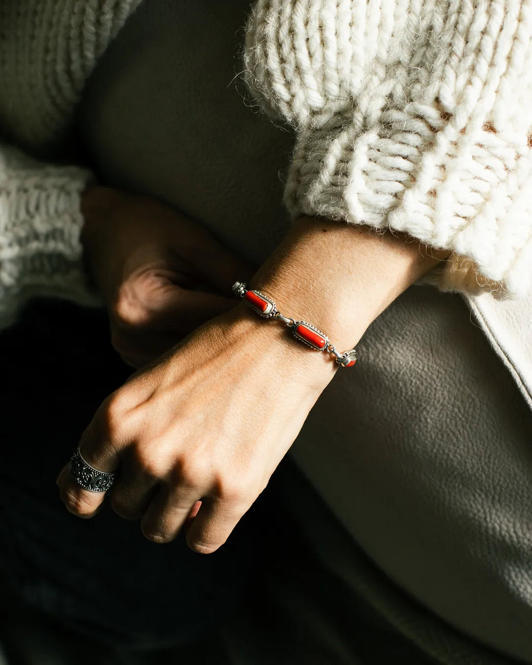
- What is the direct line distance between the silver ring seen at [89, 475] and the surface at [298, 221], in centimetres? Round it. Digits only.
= 13
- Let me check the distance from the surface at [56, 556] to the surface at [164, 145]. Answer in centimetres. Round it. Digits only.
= 22
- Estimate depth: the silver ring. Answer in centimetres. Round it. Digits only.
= 36
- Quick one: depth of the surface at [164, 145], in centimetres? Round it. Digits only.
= 41
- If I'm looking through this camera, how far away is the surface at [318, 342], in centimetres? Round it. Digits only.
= 34
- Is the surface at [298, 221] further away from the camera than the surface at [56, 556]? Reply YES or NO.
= NO
